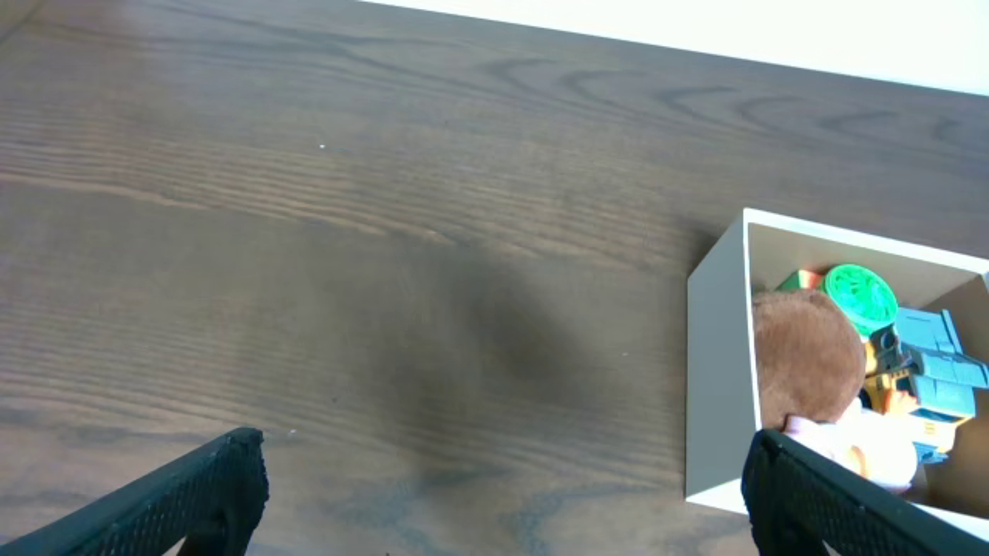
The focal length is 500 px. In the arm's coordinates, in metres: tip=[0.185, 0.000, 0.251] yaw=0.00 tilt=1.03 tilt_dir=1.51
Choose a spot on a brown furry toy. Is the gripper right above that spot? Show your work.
Brown furry toy: pixel (808, 345)
Going straight down, the gripper lands at: (451, 554)
Error right in the picture ≈ 0.212 m
Error up in the picture ≈ 0.111 m
Picture right, in the arm's axes = (cos(yaw), sin(yaw)) = (cos(0.00), sin(0.00)) = (1.000, 0.000)
Picture up, in the arm's axes = (-sin(yaw), cos(yaw)) = (0.000, 1.000)
Move = error right × picture right + error up × picture up = 0.212 × (1.000, 0.000) + 0.111 × (0.000, 1.000) = (0.212, 0.111) m
Goal = tip + move = (0.185, 0.000) + (0.212, 0.111) = (0.397, 0.111) m
Distance to move = √(0.212² + 0.111²) = 0.239 m
Lined up (within 0.02 m)? 0.239 ≥ 0.02, so no
